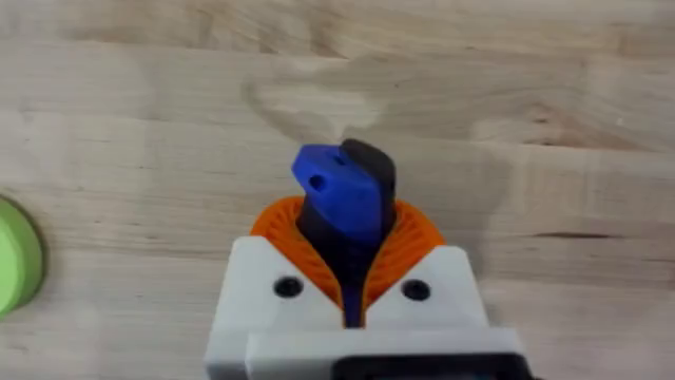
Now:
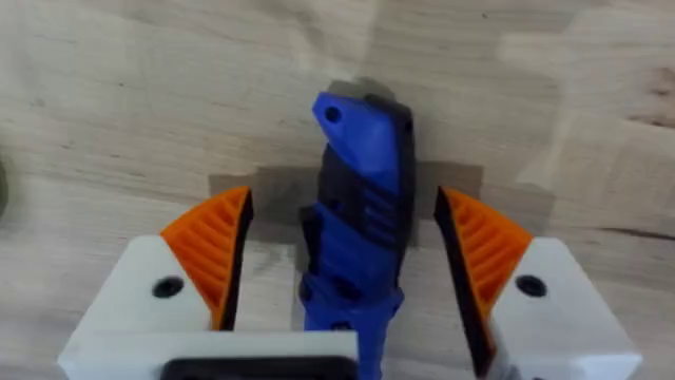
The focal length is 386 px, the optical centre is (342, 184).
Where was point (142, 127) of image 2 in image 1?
[157, 198]
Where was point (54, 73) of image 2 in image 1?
[92, 165]
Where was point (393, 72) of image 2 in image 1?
[341, 132]
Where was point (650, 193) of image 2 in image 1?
[563, 199]
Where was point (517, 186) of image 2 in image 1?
[455, 207]
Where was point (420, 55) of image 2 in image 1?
[358, 118]
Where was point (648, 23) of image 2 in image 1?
[515, 75]
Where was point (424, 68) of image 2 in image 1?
[363, 126]
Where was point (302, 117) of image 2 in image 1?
[278, 175]
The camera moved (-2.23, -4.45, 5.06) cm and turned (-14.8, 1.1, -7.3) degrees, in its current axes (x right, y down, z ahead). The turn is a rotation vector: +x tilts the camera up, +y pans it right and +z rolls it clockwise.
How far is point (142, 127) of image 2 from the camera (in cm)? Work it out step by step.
Match in image 1: (157, 198)
Lens distortion: small
With the camera's turn undone = (157, 198) rotated by (14.8, -1.1, 7.3) degrees = (148, 71)
Parallax in y = 71 − 127 = -56 px
Pixels from centre = 71 − 184 = -113 px
Depth = (focal length × move down − pixels from centre × move ahead) ÷ parallax = (386 × (-4.45) − (-113) × 5.06) ÷ (-56) = (-1717.7 − (-571.78)) ÷ (-56) = -1145.92 ÷ (-56) = 20.5 cm
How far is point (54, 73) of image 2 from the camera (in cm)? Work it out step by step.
Match in image 1: (92, 165)
Lens distortion: small
With the camera's turn undone = (92, 165) rotated by (14.8, -1.1, 7.3) degrees = (77, 25)
Parallax in y = 25 − 73 = -48 px
Pixels from centre = 25 − 184 = -159 px
Depth = (focal length × move down − pixels from centre × move ahead) ÷ parallax = (386 × (-4.45) − (-159) × 5.06) ÷ (-48) = (-1717.7 − (-804.54)) ÷ (-48) = -913.16 ÷ (-48) = 19.0 cm
